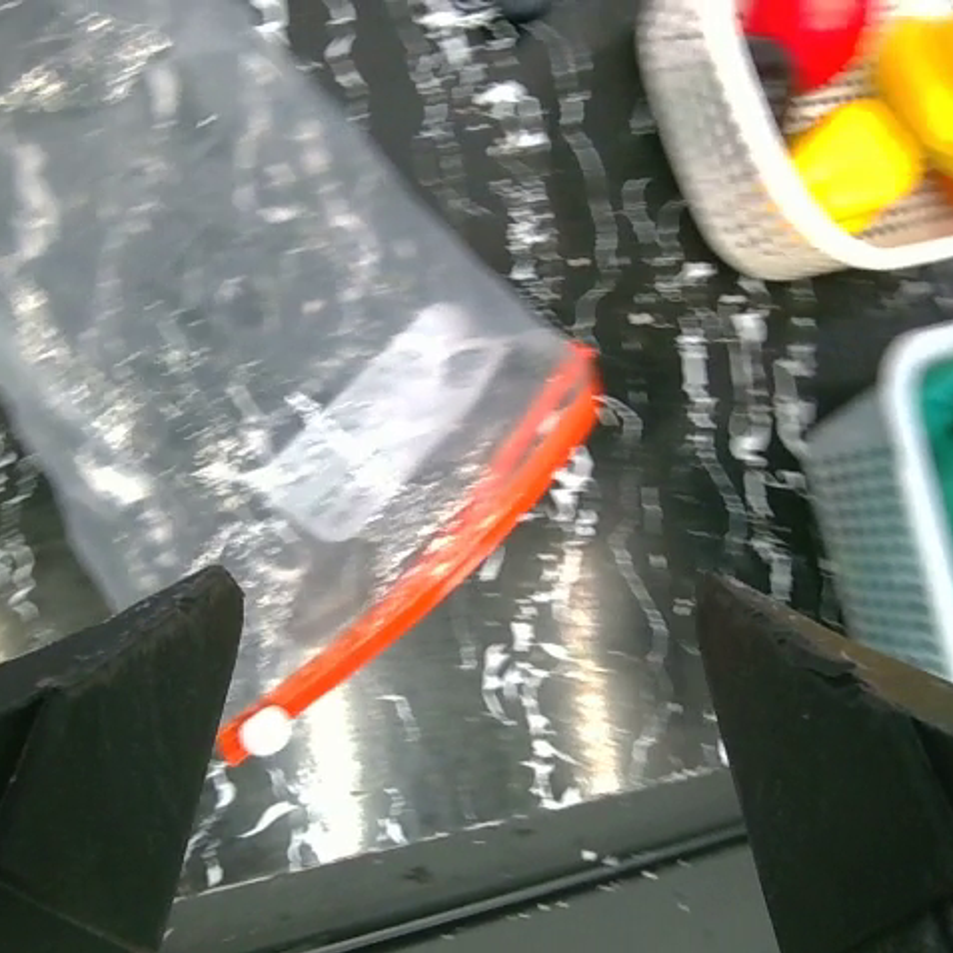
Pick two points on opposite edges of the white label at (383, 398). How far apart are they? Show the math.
Real span ≈ 13.8 cm
Opposite edges: (282, 513), (459, 312)
Span in pixels = √((459 - 282)² + (513 - 312)²) = 268 px
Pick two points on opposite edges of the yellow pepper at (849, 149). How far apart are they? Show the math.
Real span ≈ 6.2 cm
Opposite edges: (824, 119), (892, 202)
Span in pixels = √((892 - 824)² + (202 - 119)²) = 107 px
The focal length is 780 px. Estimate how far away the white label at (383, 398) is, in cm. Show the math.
Depth = focal length · real span / span in pixels = 780 · 13.8 / 268 = 40.2 cm
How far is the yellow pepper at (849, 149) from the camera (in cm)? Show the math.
Depth = focal length · real span / span in pixels = 780 · 6.2 / 107 = 45.2 cm
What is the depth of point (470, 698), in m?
0.379
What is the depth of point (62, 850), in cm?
8.6
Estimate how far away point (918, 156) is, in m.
0.469
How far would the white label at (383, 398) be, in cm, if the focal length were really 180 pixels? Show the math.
Depth = focal length · real span / span in pixels = 180 · 13.8 / 268 = 9.3 cm
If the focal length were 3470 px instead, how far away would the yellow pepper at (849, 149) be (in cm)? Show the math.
Depth = focal length · real span / span in pixels = 3470 · 6.2 / 107 = 201.1 cm
